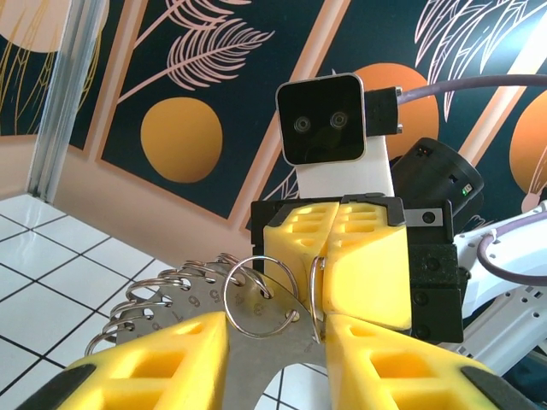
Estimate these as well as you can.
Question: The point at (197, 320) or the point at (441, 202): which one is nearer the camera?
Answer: point at (197, 320)

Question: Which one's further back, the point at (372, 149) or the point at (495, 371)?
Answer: point at (495, 371)

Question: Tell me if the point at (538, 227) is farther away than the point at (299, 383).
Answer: No

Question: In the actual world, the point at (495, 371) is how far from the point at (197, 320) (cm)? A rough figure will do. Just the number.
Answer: 44

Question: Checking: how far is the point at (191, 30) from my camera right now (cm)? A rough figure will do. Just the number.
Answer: 65

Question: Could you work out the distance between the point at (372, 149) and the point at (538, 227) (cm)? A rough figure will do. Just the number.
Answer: 25

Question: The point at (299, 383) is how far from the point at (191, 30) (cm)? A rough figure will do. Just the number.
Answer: 66

